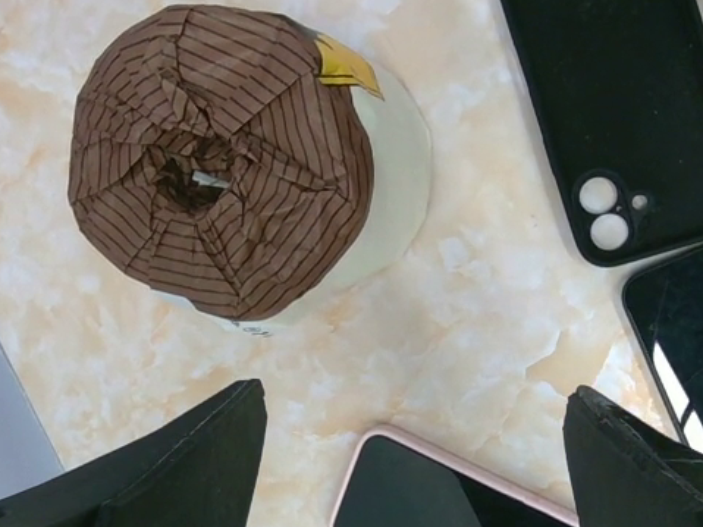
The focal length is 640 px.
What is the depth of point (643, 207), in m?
0.287
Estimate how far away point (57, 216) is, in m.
0.394
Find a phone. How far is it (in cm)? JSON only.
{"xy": [435, 518], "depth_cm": 33.0}
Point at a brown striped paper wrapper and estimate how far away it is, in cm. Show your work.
Location: (235, 147)
Edges: (200, 310), (243, 11)
Span in the image = √((243 − 200)² + (310 − 11)²) = 302 px
True span ≈ 10.6 cm
Depth = focal length × true span / span in the image = 640 × 10.6 / 302 = 22.5 cm
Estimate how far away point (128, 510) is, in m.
0.081
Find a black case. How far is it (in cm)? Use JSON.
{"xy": [606, 30], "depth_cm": 28.1}
